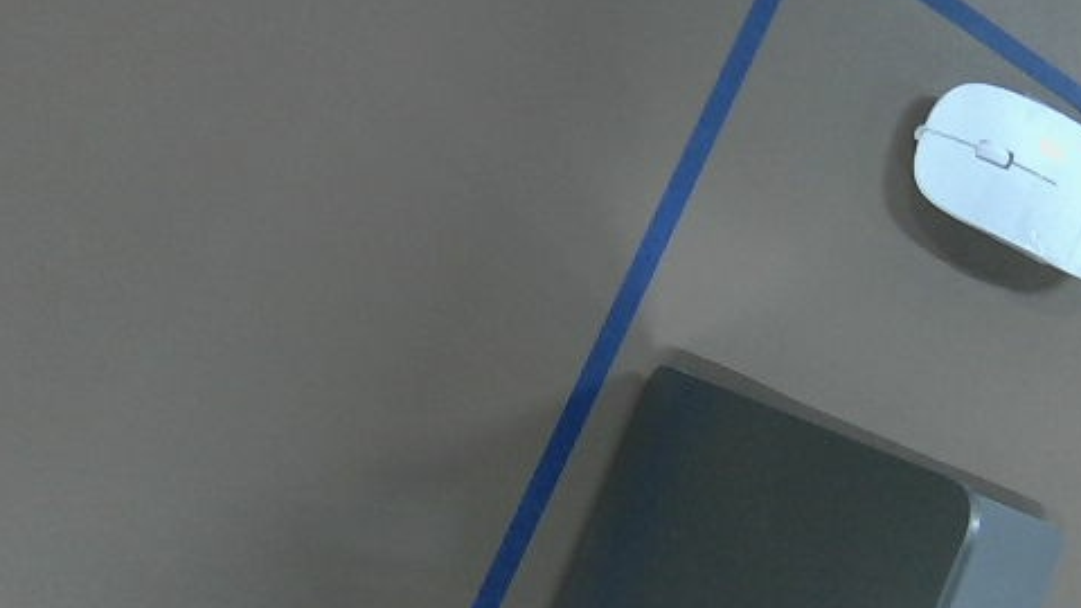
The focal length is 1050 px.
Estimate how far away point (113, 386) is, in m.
0.335
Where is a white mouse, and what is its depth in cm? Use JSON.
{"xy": [1005, 163], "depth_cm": 42.3}
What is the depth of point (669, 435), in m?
0.357
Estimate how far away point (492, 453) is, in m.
0.381
